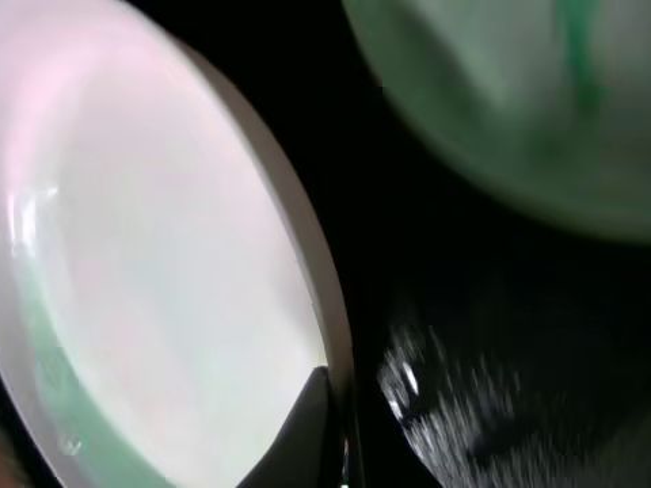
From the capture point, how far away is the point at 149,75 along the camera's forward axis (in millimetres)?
107

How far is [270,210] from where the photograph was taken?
100 mm

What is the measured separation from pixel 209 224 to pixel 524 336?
115mm

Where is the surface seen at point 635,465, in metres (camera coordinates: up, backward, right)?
(-0.076, -0.148, 0.107)

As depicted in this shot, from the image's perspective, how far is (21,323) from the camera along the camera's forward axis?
149mm

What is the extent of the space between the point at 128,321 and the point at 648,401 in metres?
0.170

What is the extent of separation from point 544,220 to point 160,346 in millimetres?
129

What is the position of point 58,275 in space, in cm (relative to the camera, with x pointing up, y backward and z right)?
(-1.0, -14.1, -8.5)

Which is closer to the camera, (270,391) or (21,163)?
(270,391)

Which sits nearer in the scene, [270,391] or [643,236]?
[270,391]

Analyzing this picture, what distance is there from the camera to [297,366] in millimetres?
105

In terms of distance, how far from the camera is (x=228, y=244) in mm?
108

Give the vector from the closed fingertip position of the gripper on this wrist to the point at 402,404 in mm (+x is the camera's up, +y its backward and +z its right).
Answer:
(-29, -79, 29)

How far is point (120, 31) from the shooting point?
107 mm

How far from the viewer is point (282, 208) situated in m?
0.098

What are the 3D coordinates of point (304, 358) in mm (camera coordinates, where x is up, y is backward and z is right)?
(-27, -103, -5)

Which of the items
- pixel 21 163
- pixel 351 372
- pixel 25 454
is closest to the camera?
pixel 351 372

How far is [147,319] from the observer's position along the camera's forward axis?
125mm

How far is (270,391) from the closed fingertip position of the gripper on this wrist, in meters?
0.022

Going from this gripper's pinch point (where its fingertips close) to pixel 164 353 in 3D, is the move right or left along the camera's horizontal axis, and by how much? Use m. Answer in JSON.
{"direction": "left", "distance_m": 0.047}

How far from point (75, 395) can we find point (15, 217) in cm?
6.1

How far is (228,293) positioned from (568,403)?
4.95 inches

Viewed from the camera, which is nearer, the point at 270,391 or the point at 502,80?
the point at 270,391

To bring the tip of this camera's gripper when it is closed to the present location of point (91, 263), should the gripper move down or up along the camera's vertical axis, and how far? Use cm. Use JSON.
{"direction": "up", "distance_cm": 2.9}

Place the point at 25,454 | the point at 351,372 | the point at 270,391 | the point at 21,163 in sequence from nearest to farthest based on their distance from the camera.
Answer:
the point at 351,372 → the point at 270,391 → the point at 21,163 → the point at 25,454

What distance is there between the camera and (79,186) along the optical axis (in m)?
0.129
